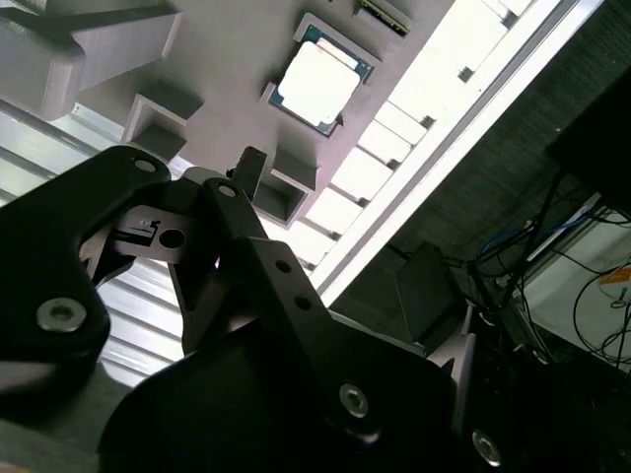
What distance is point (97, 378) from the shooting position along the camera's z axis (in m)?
0.062

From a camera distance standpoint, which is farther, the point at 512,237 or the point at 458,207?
the point at 458,207

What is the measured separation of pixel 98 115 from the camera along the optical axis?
0.287 metres

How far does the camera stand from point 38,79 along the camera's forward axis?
0.135 meters

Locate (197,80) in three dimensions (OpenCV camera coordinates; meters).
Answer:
(-0.080, -0.105, 0.267)

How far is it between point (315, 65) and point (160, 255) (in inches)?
7.13

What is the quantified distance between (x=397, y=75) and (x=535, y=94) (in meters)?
1.017

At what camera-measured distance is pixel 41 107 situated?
0.141 metres

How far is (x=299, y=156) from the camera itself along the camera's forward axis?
295 mm

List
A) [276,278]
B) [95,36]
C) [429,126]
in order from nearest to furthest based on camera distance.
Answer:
[276,278], [95,36], [429,126]

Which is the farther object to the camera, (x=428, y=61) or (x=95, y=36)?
(x=428, y=61)

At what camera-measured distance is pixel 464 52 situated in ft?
0.849

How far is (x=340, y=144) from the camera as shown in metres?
0.289

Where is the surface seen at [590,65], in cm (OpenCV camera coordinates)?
(73.2, -44.6, 102.4)

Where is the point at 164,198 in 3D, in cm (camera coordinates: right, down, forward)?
(-4.1, -0.9, 10.6)

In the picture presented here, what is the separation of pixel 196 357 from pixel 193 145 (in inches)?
9.77

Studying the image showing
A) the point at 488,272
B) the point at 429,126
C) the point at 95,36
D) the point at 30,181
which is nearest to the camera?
the point at 95,36

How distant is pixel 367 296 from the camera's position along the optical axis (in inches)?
58.08

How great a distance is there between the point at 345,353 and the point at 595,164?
1.185 meters

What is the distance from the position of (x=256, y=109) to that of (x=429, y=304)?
197 mm

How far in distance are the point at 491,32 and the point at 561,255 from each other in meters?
1.155

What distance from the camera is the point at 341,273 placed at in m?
0.362

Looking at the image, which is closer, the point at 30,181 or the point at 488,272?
the point at 30,181
